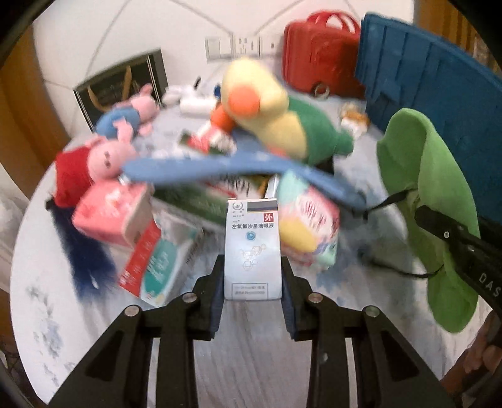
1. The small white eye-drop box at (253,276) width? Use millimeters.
Approx. 29 millimetres.
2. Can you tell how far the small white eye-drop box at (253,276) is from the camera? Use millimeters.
Approx. 93 millimetres.
